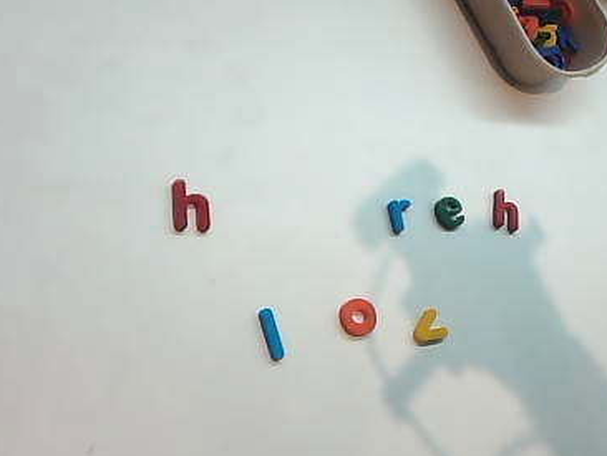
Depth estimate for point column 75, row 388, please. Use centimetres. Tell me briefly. 41.1 cm from the camera.
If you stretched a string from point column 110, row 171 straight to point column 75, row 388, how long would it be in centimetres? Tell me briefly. Approximately 12.6 cm.
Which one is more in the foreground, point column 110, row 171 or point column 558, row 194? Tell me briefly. Point column 110, row 171 sits closer.
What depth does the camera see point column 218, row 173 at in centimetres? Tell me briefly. I'd estimate 48.6 cm.
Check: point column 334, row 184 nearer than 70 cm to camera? yes
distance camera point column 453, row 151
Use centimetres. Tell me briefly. 57.3 cm from the camera.
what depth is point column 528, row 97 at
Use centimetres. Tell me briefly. About 62.8 cm from the camera.
